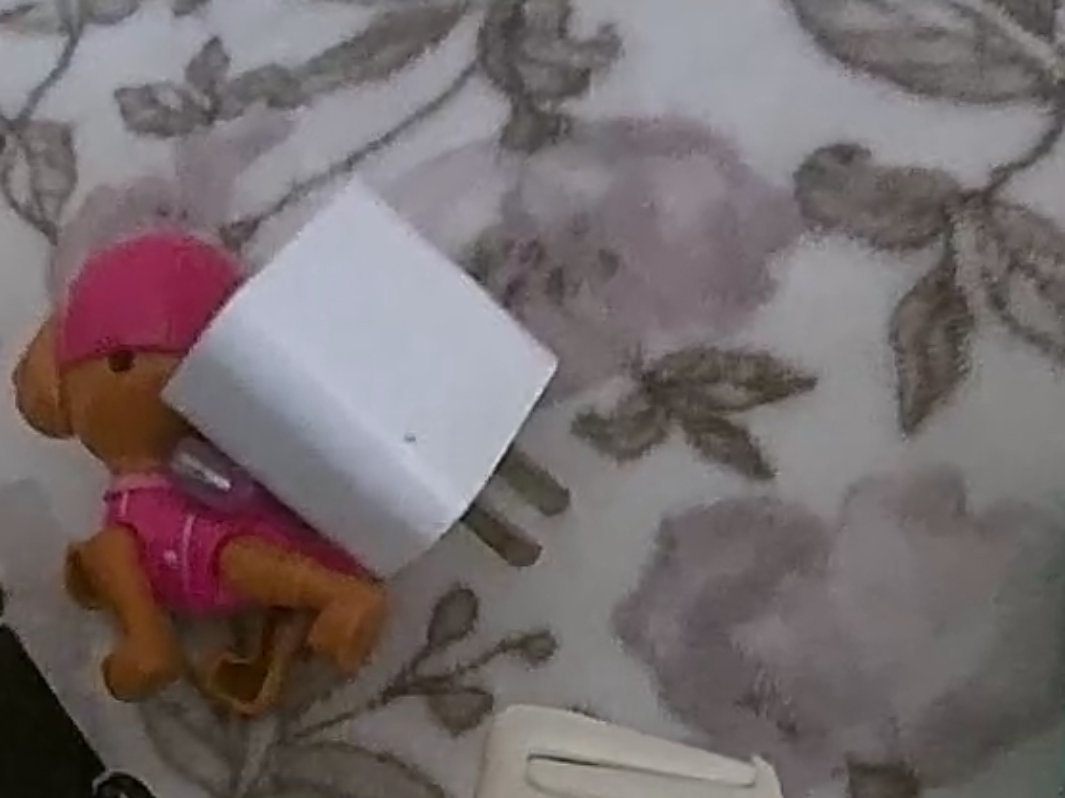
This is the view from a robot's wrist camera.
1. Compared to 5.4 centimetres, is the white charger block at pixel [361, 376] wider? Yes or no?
no
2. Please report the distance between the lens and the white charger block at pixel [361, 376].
150 millimetres
